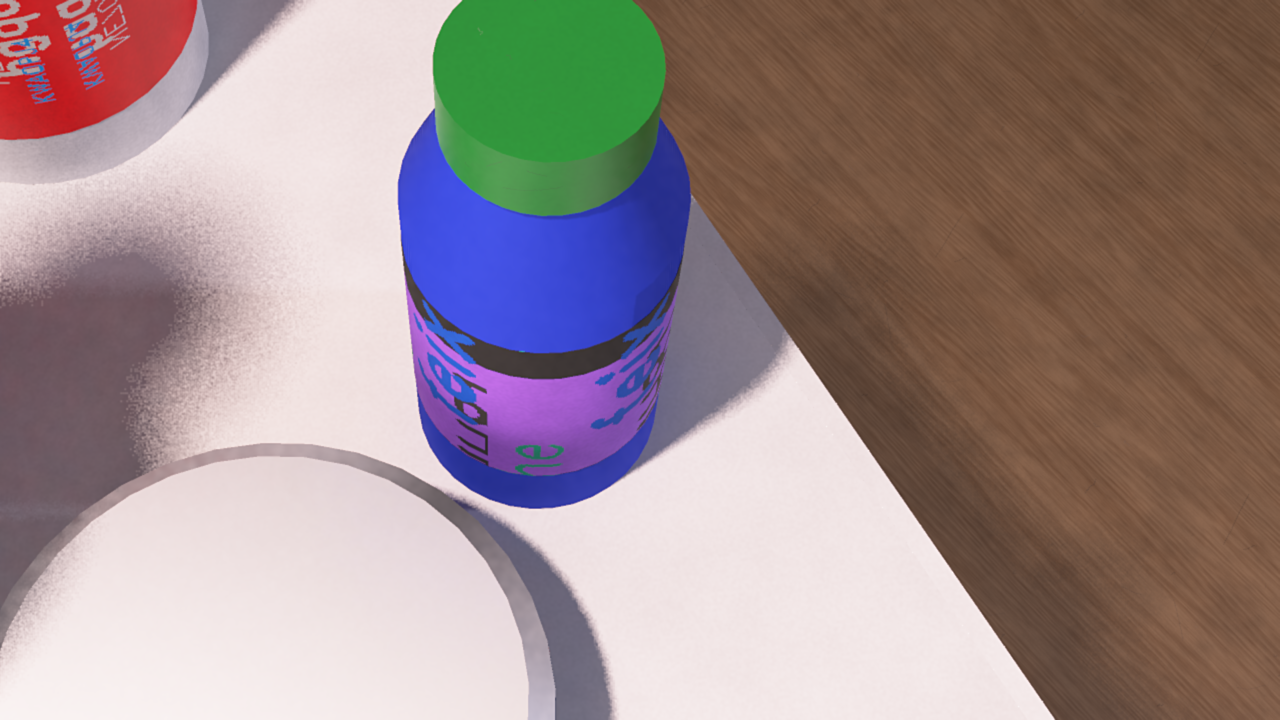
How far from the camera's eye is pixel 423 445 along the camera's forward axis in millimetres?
322

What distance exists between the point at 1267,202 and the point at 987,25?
35.2 centimetres

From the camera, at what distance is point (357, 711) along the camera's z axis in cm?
26.5

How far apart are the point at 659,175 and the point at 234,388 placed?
0.11 metres

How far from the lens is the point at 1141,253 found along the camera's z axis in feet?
6.21

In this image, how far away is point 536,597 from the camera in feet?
1.02

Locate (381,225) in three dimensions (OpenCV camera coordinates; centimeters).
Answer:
(-4.8, -2.5, 34.1)

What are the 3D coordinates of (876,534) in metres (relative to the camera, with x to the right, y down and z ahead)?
(0.041, 0.030, 0.320)

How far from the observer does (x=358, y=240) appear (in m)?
0.34

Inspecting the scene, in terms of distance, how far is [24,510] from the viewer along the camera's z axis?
1.024ft

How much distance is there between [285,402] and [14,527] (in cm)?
5.0

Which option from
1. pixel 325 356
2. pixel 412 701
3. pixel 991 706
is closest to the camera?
pixel 412 701

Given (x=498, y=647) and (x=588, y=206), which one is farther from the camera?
(x=498, y=647)

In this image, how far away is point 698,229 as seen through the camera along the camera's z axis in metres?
0.34

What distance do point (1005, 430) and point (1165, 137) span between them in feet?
1.32

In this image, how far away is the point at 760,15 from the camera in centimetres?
199.7

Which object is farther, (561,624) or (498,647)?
(561,624)
